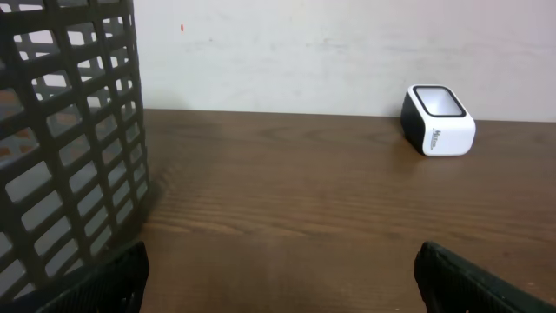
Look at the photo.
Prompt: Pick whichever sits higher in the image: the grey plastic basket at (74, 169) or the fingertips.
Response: The grey plastic basket at (74, 169).

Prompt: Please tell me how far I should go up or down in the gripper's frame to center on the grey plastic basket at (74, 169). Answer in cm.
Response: 2.1 cm down.

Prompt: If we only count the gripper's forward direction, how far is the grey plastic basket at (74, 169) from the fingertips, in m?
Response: 0.099 m.

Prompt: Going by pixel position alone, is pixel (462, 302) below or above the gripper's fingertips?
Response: Below.

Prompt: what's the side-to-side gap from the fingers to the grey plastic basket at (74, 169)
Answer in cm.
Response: 14.3 cm left.

